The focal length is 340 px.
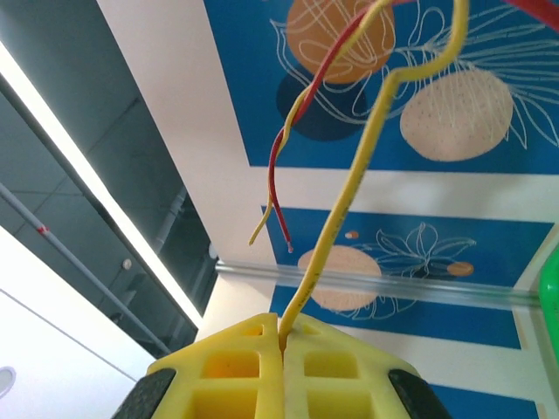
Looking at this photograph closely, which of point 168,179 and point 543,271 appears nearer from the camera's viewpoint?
point 543,271

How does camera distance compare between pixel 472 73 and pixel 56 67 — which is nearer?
pixel 472 73

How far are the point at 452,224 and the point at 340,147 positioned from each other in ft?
1.02

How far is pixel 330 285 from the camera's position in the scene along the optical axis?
0.98 m

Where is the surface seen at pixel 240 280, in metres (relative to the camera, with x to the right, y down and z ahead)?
(-0.113, 0.217, 1.048)

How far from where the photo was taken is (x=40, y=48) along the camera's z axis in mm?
2423

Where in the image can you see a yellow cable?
(342,210)

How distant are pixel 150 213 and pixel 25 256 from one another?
1891mm

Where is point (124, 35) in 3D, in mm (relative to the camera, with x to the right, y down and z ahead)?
(-266, -302, 590)

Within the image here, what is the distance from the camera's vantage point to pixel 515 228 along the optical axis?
2.327ft

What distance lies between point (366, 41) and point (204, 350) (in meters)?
0.54

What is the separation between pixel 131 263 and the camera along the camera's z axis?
136.54 inches

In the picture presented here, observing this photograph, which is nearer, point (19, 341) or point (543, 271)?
point (543, 271)

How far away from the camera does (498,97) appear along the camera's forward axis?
52.3cm

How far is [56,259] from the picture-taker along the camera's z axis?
2.59 metres

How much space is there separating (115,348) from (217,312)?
5.330 feet

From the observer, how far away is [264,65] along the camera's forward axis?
1.878ft

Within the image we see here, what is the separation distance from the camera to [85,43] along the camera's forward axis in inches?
108.36
